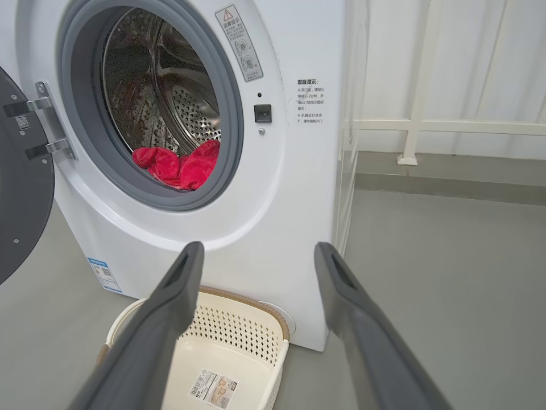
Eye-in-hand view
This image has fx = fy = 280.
How far is the point at <123, 145> from me, looking through this camera? Measure in cm. Answer in JSON.
Answer: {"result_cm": 54.4}
How far is the point at <421, 323> from me, looking through this camera? Measure in cm. Answer in JSON.
Answer: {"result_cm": 59.6}
How far is the point at <102, 328> from me, looking through this camera? Measure in cm. Answer in JSON.
Answer: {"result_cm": 61.1}
